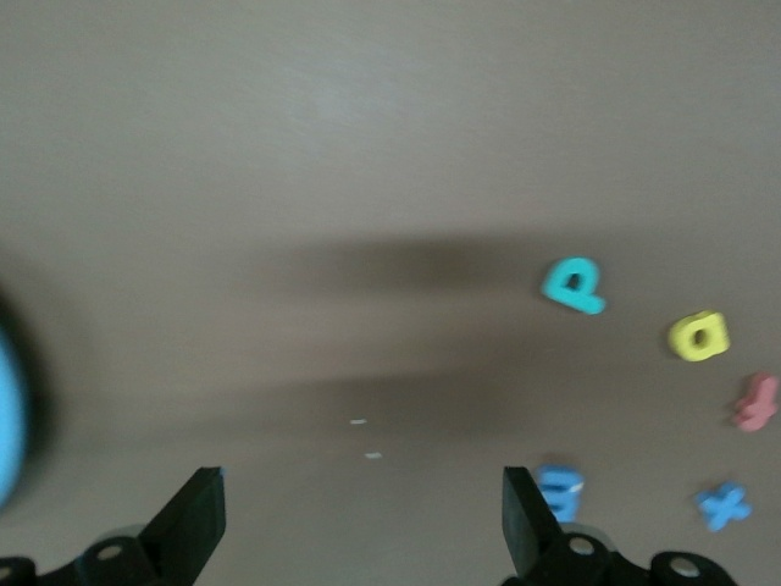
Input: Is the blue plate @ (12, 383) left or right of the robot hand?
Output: Confirmed: left.
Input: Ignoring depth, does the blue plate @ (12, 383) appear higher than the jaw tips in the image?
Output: Yes.
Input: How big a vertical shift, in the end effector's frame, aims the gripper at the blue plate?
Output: You need 0.010 m up.
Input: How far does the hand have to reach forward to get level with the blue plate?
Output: About 0.084 m along the axis.
